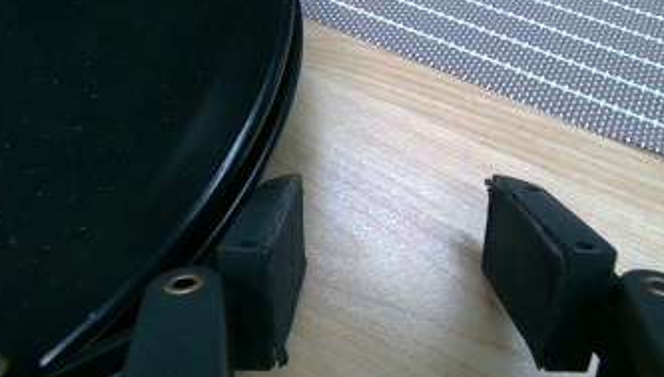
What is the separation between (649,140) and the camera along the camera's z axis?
12.2 centimetres

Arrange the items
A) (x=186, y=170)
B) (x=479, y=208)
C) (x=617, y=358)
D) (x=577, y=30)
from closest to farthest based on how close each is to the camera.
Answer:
(x=617, y=358) < (x=186, y=170) < (x=479, y=208) < (x=577, y=30)

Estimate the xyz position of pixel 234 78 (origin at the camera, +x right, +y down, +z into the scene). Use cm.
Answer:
(-2.2, -2.5, 10.1)

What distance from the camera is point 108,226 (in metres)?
0.097

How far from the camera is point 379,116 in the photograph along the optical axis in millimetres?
132

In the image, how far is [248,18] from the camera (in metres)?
0.110

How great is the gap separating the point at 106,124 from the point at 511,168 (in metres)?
0.108

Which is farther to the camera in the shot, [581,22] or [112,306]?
[581,22]

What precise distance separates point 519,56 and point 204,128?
0.106 meters

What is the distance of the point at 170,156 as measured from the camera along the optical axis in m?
0.100

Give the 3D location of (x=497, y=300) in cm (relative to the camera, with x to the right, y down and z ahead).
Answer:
(4.0, 2.7, 10.3)

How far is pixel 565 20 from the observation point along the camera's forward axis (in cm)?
15.0

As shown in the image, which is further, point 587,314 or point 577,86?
point 577,86

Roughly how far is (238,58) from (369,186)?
0.047 m

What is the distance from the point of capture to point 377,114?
13.3 cm

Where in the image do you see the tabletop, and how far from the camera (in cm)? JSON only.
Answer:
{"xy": [407, 286], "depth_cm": 10.6}

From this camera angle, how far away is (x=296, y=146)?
129 mm
